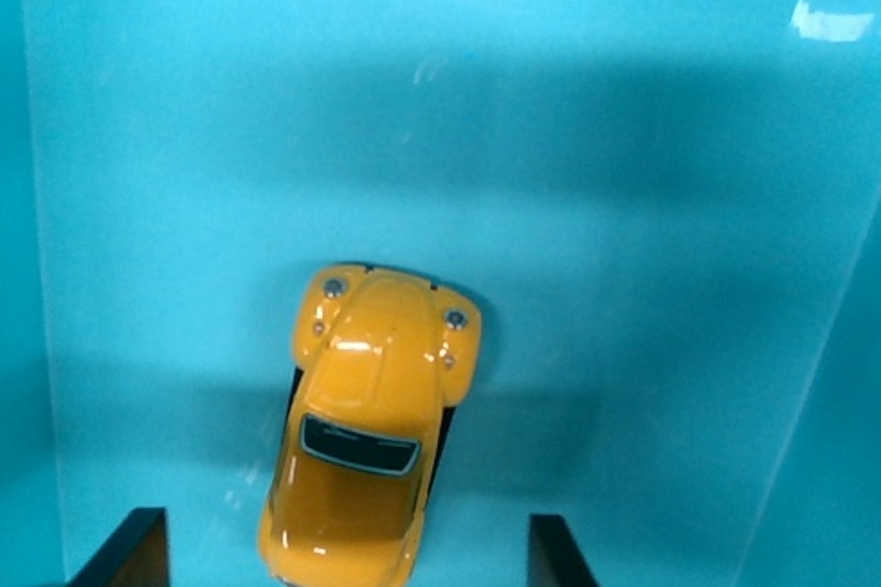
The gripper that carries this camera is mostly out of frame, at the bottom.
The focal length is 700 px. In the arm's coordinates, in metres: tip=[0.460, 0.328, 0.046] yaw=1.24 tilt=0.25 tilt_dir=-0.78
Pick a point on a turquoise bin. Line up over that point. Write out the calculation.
Turquoise bin: pixel (636, 99)
Spot straight below the gripper: (363, 503)
Offset right in the image ≈ 0.067 m
Offset up in the image ≈ 0.102 m
Image right, in the arm's axes = (cos(yaw), sin(yaw)) = (cos(1.24), sin(1.24)) = (0.325, 0.946)
Image up, in the arm's axes = (-sin(yaw), cos(yaw)) = (-0.946, 0.325)
Move = offset right · image right + offset up · image up = 0.067 · (0.325, 0.946) + 0.102 · (-0.946, 0.325) = (-0.075, 0.097) m
New position = tip + move = (0.460, 0.328) + (-0.075, 0.097) = (0.385, 0.425) m
Distance to move = √((-0.075)² + 0.097²) = 0.123 m
Lined up before moving (within 0.02 m)? 0.123 ≥ 0.02, so no
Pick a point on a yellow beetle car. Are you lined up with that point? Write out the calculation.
Yellow beetle car: pixel (384, 343)
Spot straight below the gripper: (363, 503)
Offset right in the image ≈ 0.005 m
Offset up in the image ≈ 0.043 m
Image right, in the arm's axes = (cos(yaw), sin(yaw)) = (cos(1.24), sin(1.24)) = (0.325, 0.946)
Image up, in the arm's axes = (-sin(yaw), cos(yaw)) = (-0.946, 0.325)
Move = offset right · image right + offset up · image up = 0.005 · (0.325, 0.946) + 0.043 · (-0.946, 0.325) = (-0.039, 0.019) m
New position = tip + move = (0.460, 0.328) + (-0.039, 0.019) = (0.421, 0.347) m
Distance to move = √((-0.039)² + 0.019²) = 0.043 m
Lined up (within 0.02 m)? 0.043 ≥ 0.02, so no
